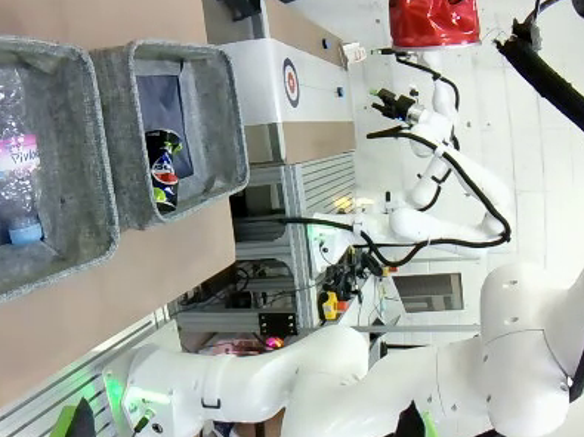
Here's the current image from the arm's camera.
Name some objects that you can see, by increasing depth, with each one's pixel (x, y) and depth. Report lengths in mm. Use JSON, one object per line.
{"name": "black crumpled can", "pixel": [161, 145], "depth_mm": 693}
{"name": "gray fabric storage bin", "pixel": [213, 124], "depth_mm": 834}

